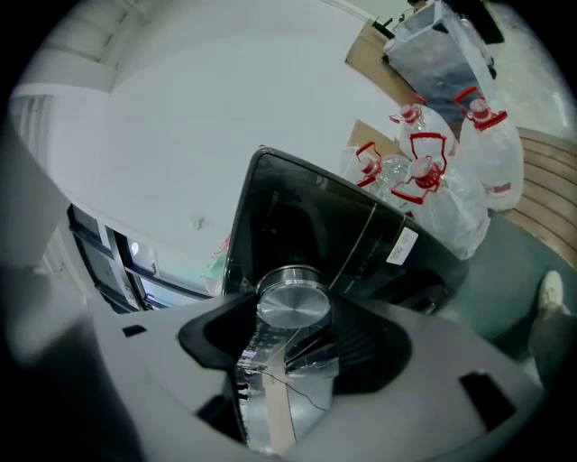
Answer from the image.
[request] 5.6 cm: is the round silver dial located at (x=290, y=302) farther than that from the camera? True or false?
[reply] true
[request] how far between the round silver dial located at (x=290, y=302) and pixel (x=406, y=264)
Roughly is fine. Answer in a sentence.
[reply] Measured point to point, the round silver dial located at (x=290, y=302) and pixel (x=406, y=264) are 13 cm apart.
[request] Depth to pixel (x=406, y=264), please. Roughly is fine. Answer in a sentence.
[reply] The distance from the camera to pixel (x=406, y=264) is 12 cm.
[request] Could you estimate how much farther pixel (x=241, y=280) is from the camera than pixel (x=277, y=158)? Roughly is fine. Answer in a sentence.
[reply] The offset in depth of pixel (x=241, y=280) relative to pixel (x=277, y=158) is 3 cm.
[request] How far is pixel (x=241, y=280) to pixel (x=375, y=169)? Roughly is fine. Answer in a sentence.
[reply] As the crow flies, pixel (x=241, y=280) to pixel (x=375, y=169) is 56 cm.
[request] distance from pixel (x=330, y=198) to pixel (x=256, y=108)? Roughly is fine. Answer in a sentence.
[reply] A straight line from pixel (x=330, y=198) to pixel (x=256, y=108) would be 84 cm long.
